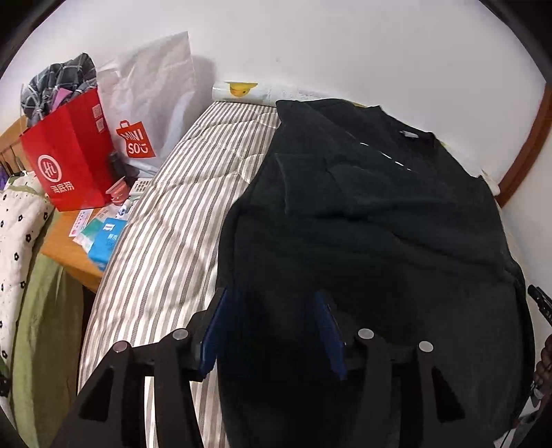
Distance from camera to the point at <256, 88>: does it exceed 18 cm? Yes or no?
yes
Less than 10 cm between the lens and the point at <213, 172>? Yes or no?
no
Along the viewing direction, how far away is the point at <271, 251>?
16.4 cm
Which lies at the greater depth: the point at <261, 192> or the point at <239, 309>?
the point at <261, 192>
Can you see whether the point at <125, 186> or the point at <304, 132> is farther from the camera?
the point at <125, 186>
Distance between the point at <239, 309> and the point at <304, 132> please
22.5 cm
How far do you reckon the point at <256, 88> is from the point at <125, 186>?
34.7 cm
